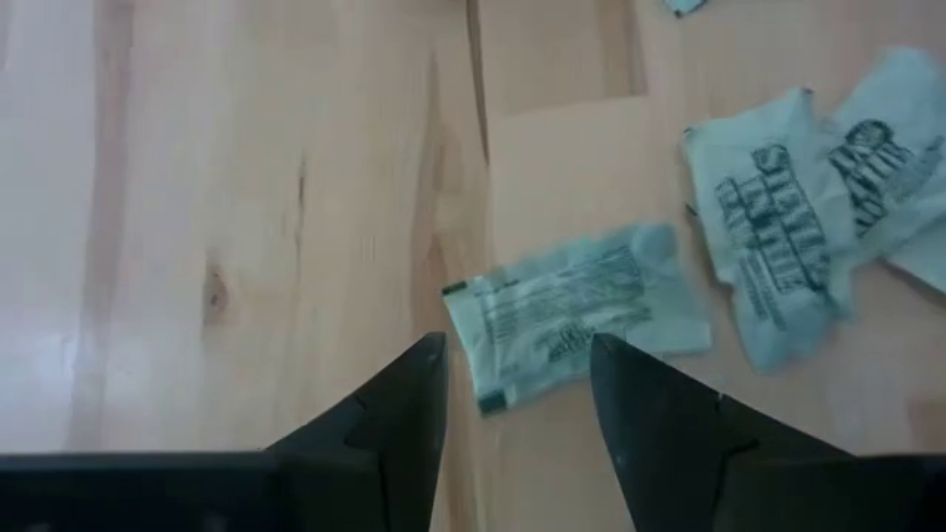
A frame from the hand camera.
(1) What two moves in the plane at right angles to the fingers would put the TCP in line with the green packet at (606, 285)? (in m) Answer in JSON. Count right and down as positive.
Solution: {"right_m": 0.021, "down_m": -0.013}
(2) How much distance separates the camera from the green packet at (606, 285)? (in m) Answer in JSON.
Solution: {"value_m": 0.116}
